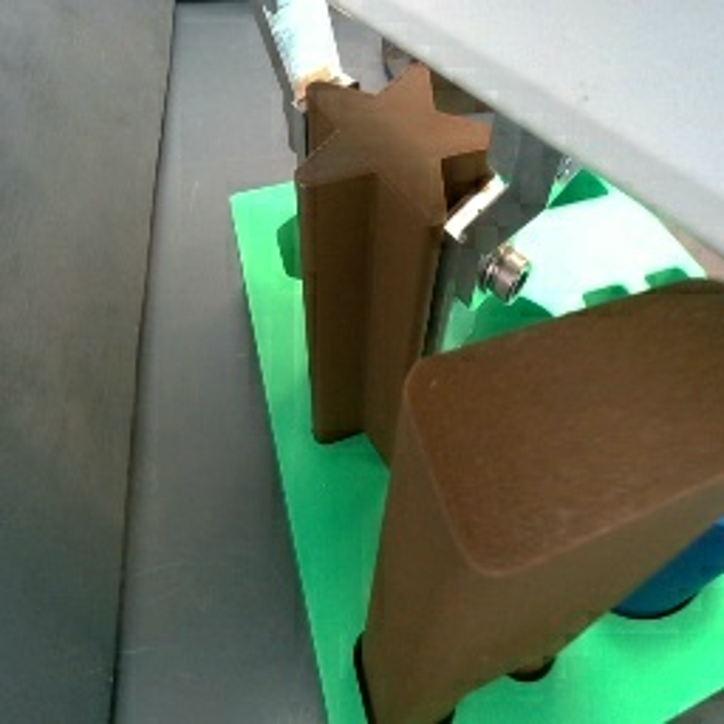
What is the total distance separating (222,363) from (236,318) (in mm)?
27

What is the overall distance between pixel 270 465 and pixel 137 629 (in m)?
0.077

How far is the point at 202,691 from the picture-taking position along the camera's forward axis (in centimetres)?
17.4

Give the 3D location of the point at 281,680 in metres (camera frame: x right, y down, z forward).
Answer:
(-0.029, 0.096, 0.178)

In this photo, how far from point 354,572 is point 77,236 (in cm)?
20.8

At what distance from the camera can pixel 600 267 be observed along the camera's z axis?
228mm

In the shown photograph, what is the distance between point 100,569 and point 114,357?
0.279 feet

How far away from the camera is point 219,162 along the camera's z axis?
35.0 centimetres

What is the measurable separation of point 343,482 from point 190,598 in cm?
8.3

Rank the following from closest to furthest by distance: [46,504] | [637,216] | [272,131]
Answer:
1. [46,504]
2. [637,216]
3. [272,131]

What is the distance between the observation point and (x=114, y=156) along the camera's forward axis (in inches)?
11.57

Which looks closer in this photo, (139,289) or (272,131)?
(139,289)

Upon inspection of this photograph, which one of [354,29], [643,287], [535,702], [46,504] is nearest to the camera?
[535,702]

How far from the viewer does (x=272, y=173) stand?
346mm

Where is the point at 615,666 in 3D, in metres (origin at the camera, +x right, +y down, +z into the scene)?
(0.083, 0.072, 0.139)

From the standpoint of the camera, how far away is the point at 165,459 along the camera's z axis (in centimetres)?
22.3

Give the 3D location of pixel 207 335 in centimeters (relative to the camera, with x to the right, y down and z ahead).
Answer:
(-8.6, -1.3, 26.3)

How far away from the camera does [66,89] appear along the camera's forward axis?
28.3 centimetres

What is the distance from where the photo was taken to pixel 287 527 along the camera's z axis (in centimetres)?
20.9

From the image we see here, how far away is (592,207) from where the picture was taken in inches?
9.91

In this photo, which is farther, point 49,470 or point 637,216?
point 637,216

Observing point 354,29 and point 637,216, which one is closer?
point 637,216

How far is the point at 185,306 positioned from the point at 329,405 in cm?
14.8
